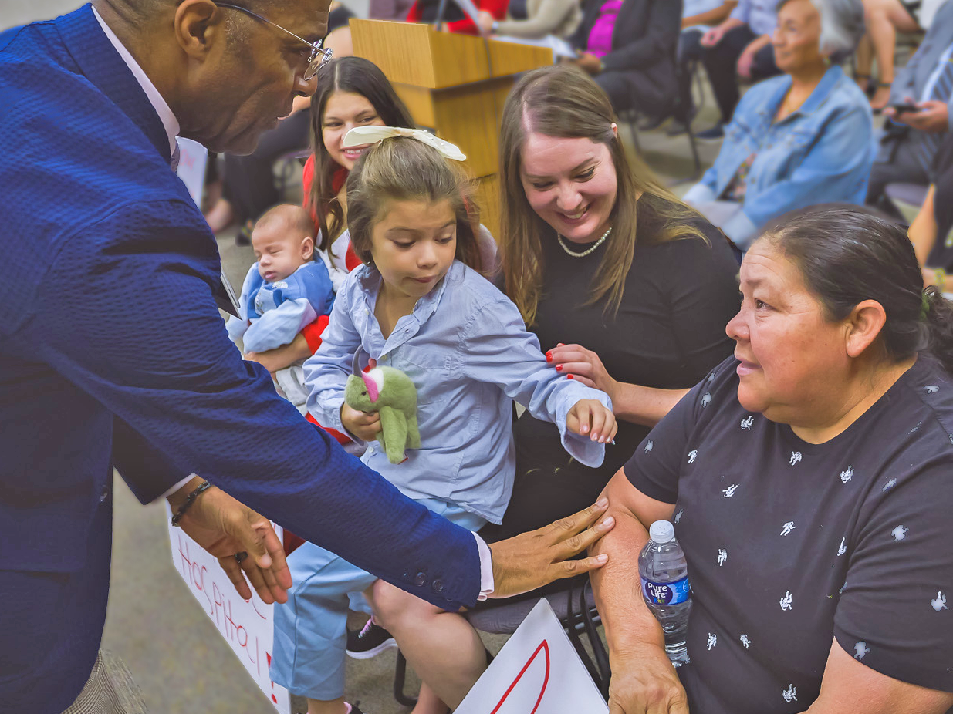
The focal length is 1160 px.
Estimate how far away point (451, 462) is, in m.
1.598
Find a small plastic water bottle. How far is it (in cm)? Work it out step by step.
Position in the image: (667, 588)
Opposite edges: (657, 521), (679, 665)
Size in the image = √((679 - 657)² + (665 - 521)²) = 146 px
True size ≈ 17.4 cm
Depth = focal length × true size / size in the image = 1160 × 17.4 / 146 = 138.2 cm
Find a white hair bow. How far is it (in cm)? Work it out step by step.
Position in the image: (400, 132)
Opposite edges: (347, 133), (459, 148)
Size in the image = √((459 - 347)² + (148 - 133)²) = 113 px
True size ≈ 14.9 cm
Depth = focal length × true size / size in the image = 1160 × 14.9 / 113 = 153.0 cm
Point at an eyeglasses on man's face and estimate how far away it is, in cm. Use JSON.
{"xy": [312, 45], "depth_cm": 116.3}
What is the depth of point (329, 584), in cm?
161.6
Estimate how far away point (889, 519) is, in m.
1.175
